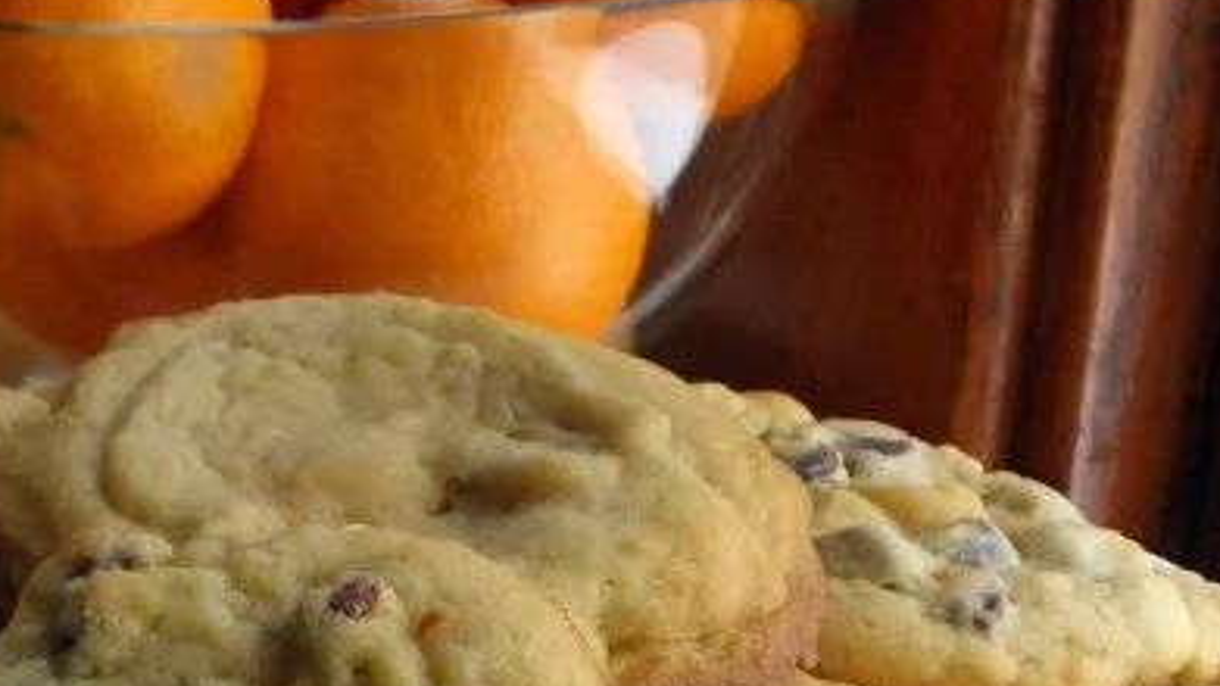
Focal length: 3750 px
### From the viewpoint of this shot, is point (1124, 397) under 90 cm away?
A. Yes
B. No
A.

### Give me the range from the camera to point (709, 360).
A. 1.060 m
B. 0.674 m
B.

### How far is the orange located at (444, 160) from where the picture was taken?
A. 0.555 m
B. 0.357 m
A.

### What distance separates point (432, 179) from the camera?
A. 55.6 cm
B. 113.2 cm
A.

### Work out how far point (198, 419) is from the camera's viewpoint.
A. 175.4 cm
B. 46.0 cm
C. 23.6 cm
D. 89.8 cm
B.

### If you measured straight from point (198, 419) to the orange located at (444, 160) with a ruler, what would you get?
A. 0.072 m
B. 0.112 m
B.

